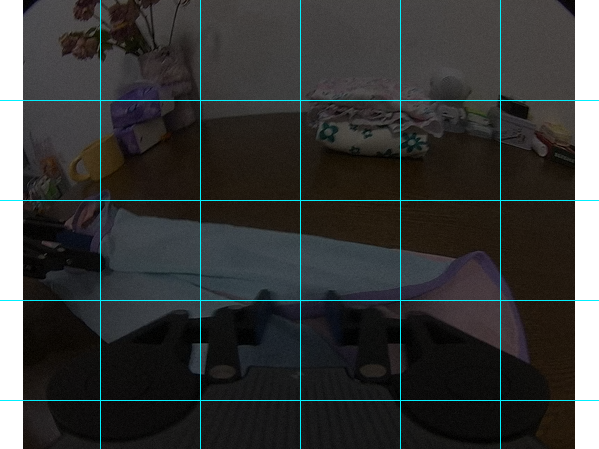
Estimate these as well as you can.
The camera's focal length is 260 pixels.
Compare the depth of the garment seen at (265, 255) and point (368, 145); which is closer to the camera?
the garment seen at (265, 255)
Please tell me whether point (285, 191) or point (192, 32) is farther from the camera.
point (192, 32)
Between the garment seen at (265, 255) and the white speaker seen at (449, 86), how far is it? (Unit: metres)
0.575 m
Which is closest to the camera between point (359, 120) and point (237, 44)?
point (359, 120)
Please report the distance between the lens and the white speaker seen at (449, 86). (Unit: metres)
0.452 m
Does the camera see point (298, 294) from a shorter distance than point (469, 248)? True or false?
true
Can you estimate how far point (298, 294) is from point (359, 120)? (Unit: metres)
0.276 m
